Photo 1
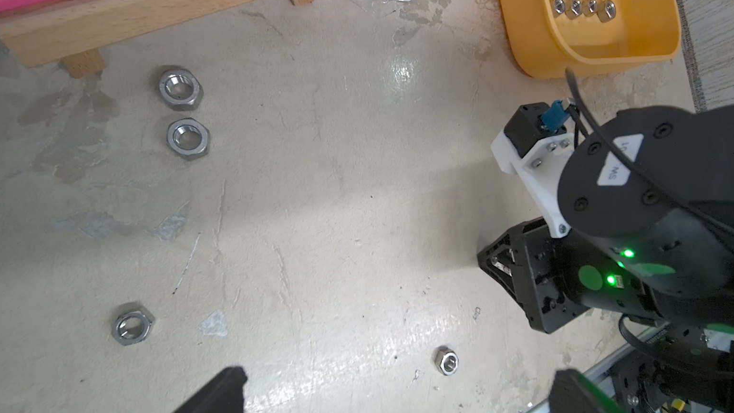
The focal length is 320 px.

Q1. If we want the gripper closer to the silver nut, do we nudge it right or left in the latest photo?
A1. left

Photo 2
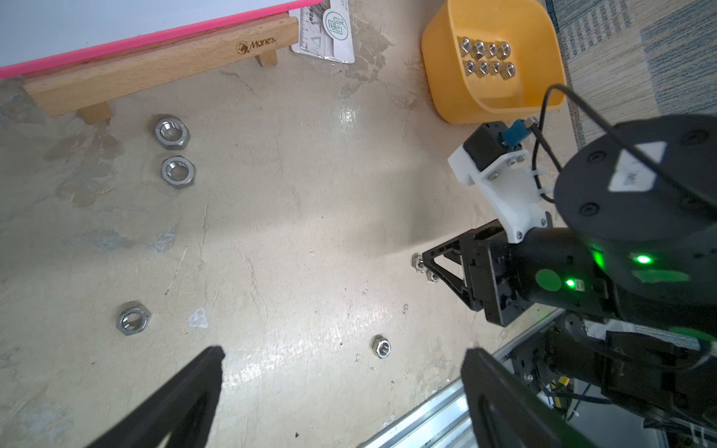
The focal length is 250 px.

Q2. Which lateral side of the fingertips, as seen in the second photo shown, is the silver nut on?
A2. left

